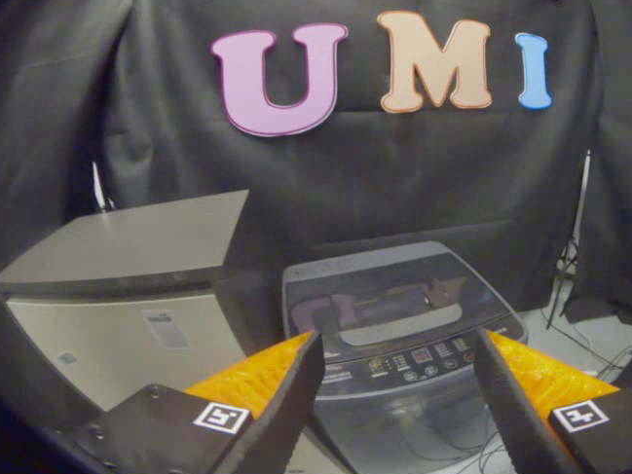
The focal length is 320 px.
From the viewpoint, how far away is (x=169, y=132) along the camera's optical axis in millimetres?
673

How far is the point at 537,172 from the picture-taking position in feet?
2.538

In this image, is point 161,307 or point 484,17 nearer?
point 161,307

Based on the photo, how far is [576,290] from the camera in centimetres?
105.6

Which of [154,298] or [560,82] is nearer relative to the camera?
[154,298]

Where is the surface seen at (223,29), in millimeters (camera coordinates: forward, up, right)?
(568, 524, -261)

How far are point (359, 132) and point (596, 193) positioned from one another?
100.9 cm

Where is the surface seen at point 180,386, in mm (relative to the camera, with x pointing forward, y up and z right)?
(313, -199, -175)

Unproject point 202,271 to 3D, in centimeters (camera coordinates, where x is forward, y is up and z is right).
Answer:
(25.3, -3.3, -9.6)

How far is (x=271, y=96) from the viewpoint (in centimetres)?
65.8

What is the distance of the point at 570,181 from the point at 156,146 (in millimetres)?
1261

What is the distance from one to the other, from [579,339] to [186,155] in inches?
62.92

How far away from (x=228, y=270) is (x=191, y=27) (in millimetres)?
697

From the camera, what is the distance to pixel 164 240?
1.065 ft

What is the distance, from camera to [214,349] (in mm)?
288

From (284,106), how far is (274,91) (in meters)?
0.050

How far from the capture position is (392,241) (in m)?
0.842

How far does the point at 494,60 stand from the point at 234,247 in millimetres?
826

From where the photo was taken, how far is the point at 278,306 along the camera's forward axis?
0.561m

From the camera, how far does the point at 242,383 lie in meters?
0.106

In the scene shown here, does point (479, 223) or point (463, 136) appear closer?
point (463, 136)

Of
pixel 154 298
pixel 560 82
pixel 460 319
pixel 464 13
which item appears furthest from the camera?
pixel 560 82

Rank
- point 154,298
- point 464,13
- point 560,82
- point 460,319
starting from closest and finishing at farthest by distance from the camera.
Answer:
point 154,298 → point 460,319 → point 464,13 → point 560,82
